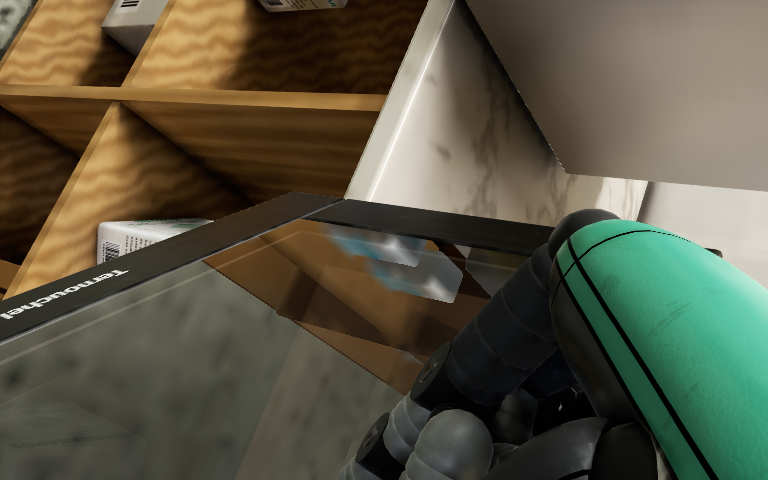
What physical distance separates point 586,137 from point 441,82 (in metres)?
0.196

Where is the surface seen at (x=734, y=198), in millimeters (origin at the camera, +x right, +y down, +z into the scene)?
(525, -62, 1095)

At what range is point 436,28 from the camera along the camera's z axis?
0.641 meters

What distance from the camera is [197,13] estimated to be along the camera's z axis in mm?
972

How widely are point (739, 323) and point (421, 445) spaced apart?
0.071 metres

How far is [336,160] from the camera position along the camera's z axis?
81.0cm

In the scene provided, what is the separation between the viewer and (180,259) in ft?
1.251

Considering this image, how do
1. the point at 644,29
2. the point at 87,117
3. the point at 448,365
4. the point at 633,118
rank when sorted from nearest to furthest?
the point at 448,365 < the point at 644,29 < the point at 633,118 < the point at 87,117

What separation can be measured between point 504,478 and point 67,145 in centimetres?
123.5

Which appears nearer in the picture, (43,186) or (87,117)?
(87,117)

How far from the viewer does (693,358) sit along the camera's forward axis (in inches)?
3.71

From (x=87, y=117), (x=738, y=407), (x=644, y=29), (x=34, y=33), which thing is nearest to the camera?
(x=738, y=407)

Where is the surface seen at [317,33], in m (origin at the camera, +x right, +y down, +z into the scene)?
(-0.105, -0.327, 1.159)

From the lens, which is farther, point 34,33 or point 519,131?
point 34,33

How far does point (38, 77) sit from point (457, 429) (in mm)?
1204

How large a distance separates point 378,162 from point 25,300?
1.051 feet

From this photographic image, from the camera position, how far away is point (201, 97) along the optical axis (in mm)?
809

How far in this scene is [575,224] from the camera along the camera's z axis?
14.0 cm

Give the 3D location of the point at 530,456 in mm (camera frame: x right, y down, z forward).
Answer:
(20, 30, 100)

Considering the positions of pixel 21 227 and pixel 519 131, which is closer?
pixel 519 131

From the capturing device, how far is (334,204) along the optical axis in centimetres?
45.7

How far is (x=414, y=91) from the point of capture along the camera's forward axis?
2.040 ft
